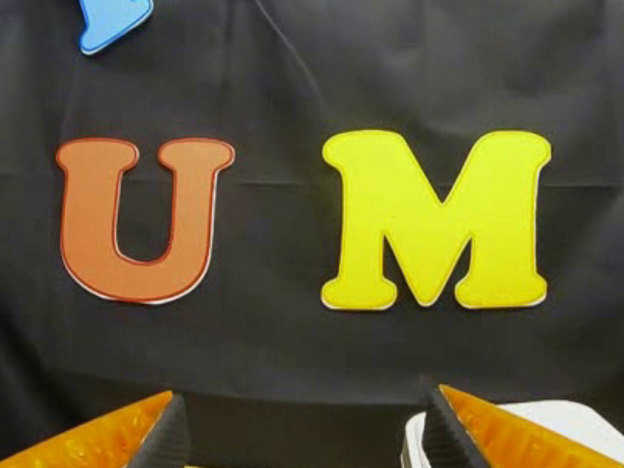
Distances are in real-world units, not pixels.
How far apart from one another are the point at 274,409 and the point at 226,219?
0.314 metres

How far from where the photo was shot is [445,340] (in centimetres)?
64.0

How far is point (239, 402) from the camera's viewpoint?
0.661m

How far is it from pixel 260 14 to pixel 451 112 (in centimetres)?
33.6

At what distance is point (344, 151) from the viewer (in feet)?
2.143

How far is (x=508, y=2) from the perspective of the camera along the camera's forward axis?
2.073ft

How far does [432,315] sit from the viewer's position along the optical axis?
2.102 ft

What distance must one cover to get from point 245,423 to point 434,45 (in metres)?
0.682

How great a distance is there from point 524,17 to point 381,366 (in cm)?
62.0

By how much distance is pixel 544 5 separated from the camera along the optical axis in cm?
62.3

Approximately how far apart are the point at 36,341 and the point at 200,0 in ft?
2.249

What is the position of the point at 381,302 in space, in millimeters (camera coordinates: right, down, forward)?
(93, 107, 650)

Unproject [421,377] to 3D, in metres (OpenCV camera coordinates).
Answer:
(0.150, 0.228, 0.642)

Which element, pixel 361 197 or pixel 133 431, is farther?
pixel 361 197

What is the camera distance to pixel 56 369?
0.694m

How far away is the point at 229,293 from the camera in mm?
666

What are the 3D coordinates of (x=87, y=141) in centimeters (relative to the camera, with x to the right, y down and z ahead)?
(-35.3, -15.6, 69.9)

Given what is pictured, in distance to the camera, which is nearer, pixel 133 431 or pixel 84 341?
pixel 133 431

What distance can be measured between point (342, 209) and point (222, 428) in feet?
1.318

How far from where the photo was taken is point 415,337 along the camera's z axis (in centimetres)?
64.3
